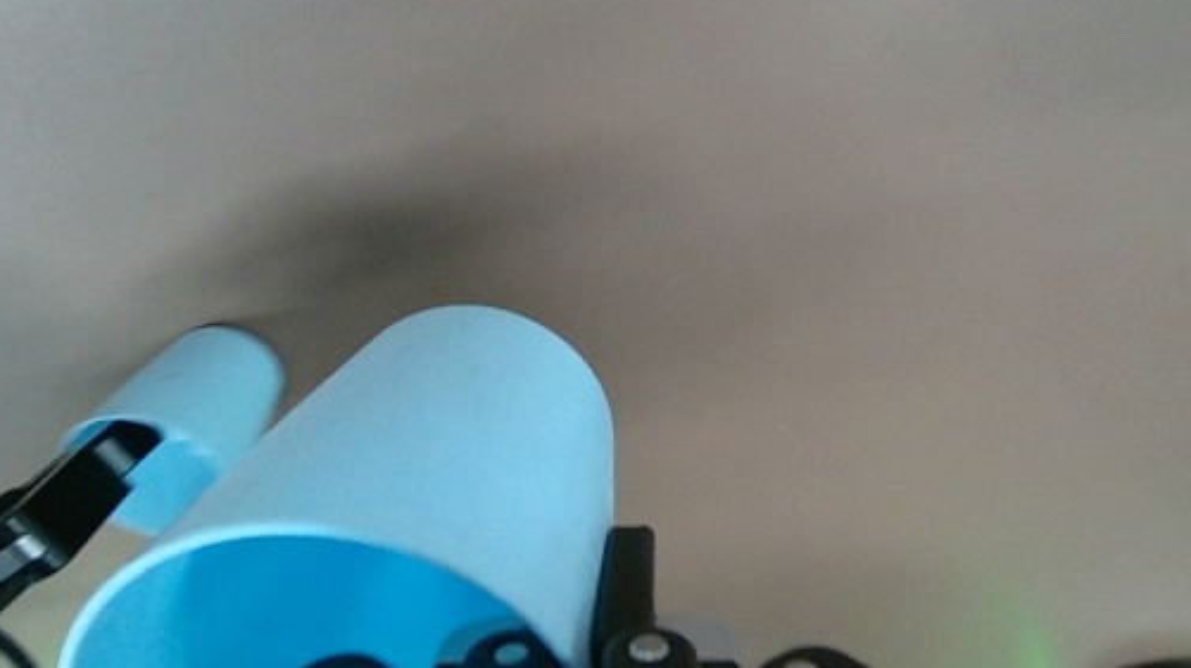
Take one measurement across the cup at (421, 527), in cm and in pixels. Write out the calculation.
Real size ≈ 7.4 cm
Edge pixels: (146, 552), (612, 510)
Apparent size = √((612 − 146)² + (552 − 510)²) = 468 px
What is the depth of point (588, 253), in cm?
43.6
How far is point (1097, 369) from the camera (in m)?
0.455
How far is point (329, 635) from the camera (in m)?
0.180
